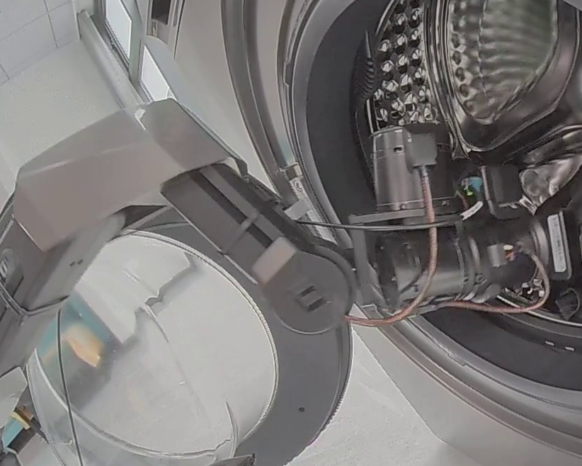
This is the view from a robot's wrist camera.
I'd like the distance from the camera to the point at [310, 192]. Close to 33.6 centimetres.
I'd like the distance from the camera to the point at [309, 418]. Close to 42.5 centimetres.
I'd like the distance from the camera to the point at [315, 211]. Close to 35.2 centimetres.
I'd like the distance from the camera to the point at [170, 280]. Close to 38.3 centimetres.
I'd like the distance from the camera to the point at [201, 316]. Close to 38.7 centimetres.
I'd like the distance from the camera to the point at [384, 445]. Close to 64.1 centimetres.
